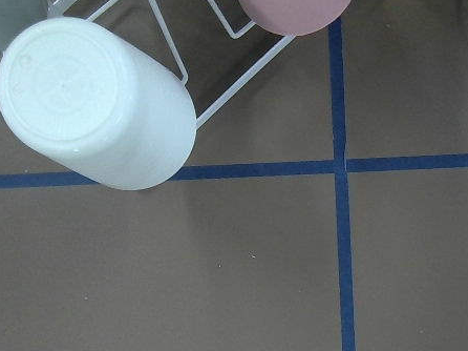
Question: Looking at the picture, what's the actual width of the white cup at (85, 99)?
Answer: Approximately 5.7 centimeters

Question: Estimate depth: the white cup at (85, 99).
Answer: Approximately 19.2 centimeters

Question: How far does the white cup at (85, 99) extend at its longest?
Answer: Approximately 9.6 centimeters

